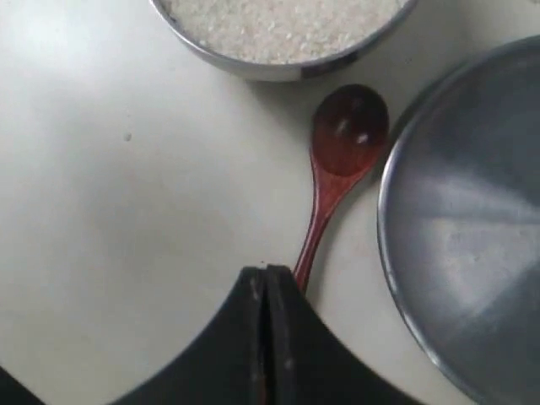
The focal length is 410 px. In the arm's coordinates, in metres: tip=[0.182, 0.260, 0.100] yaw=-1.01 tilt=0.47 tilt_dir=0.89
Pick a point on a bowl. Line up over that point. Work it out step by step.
Bowl: pixel (291, 72)
Where the gripper would land: (294, 261)
Error right in the image ≈ 0.001 m
Error up in the image ≈ 0.087 m
Image right, in the arm's axes = (cos(yaw), sin(yaw)) = (cos(-1.01), sin(-1.01)) = (0.532, -0.847)
Image up, in the arm's axes = (-sin(yaw), cos(yaw)) = (0.847, 0.532)
Move = error right × image right + error up × image up = 0.001 × (0.532, -0.847) + 0.087 × (0.847, 0.532) = (0.074, 0.045) m
Target = tip + move = (0.182, 0.260) + (0.074, 0.045) = (0.256, 0.305) m
Length of the move = √(0.074² + 0.045²) = 0.087 m
Lined up before moving (within 0.02 m)? 0.087 ≥ 0.02, so no
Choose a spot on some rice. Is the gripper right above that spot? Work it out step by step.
Rice: pixel (257, 31)
Where the gripper would land: (294, 261)
Error right in the image ≈ -0.015 m
Error up in the image ≈ 0.108 m
Image right, in the arm's axes = (cos(yaw), sin(yaw)) = (cos(-1.01), sin(-1.01)) = (0.532, -0.847)
Image up, in the arm's axes = (-sin(yaw), cos(yaw)) = (0.847, 0.532)
Move = error right × image right + error up × image up = -0.015 × (0.532, -0.847) + 0.108 × (0.847, 0.532) = (0.083, 0.070) m
Target = tip + move = (0.182, 0.260) + (0.083, 0.070) = (0.265, 0.330) m
Length of the move = √(0.083² + 0.070²) = 0.109 m
Lined up (within 0.02 m)? 0.109 ≥ 0.02, so no
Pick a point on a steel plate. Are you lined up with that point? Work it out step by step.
Steel plate: pixel (460, 200)
Where the gripper would land: (294, 261)
Error right in the image ≈ 0.086 m
Error up in the image ≈ 0.034 m
Image right, in the arm's axes = (cos(yaw), sin(yaw)) = (cos(-1.01), sin(-1.01)) = (0.532, -0.847)
Image up, in the arm's axes = (-sin(yaw), cos(yaw)) = (0.847, 0.532)
Move = error right × image right + error up × image up = 0.086 × (0.532, -0.847) + 0.034 × (0.847, 0.532) = (0.075, -0.055) m
Target = tip + move = (0.182, 0.260) + (0.075, -0.055) = (0.257, 0.205) m
Length of the move = √(0.075² + (-0.055)²) = 0.093 m
Lined up (within 0.02 m)? 0.093 ≥ 0.02, so no
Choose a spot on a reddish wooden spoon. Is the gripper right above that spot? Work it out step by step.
Reddish wooden spoon: pixel (351, 121)
Where the gripper would land: (294, 261)
Error right in the image ≈ 0.030 m
Error up in the image ≈ 0.076 m
Image right, in the arm's axes = (cos(yaw), sin(yaw)) = (cos(-1.01), sin(-1.01)) = (0.532, -0.847)
Image up, in the arm's axes = (-sin(yaw), cos(yaw)) = (0.847, 0.532)
Move = error right × image right + error up × image up = 0.030 × (0.532, -0.847) + 0.076 × (0.847, 0.532) = (0.080, 0.015) m
Target = tip + move = (0.182, 0.260) + (0.080, 0.015) = (0.262, 0.275) m
Length of the move = √(0.080² + 0.015²) = 0.081 m
Lined up (within 0.02 m)? 0.081 ≥ 0.02, so no
